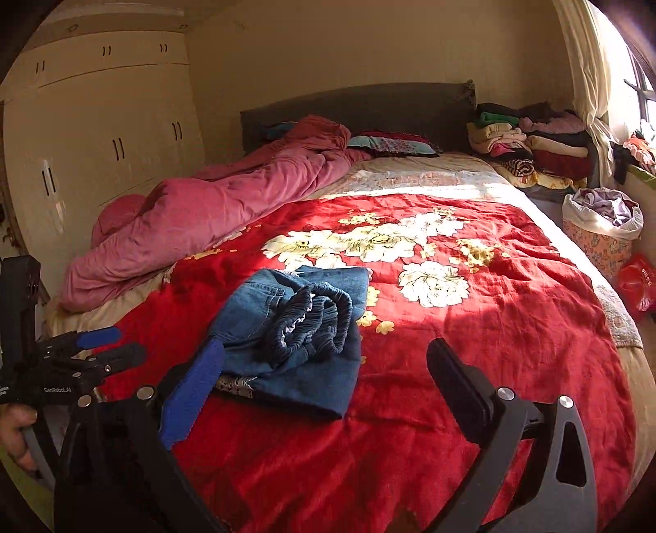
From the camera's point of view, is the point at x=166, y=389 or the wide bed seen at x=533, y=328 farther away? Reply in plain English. Checking the wide bed seen at x=533, y=328 against the point at x=166, y=389, the farther from the camera turns out to be the wide bed seen at x=533, y=328.
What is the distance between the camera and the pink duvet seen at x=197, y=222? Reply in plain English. The camera is separated from the pink duvet seen at x=197, y=222 by 57.1 cm.
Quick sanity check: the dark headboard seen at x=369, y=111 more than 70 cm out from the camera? Yes.
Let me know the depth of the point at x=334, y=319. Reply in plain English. Measured from the camera, the point at x=334, y=319 is 29.0 cm away.
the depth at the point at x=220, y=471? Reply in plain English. Looking through the camera, the point at x=220, y=471 is about 16.8 cm away.
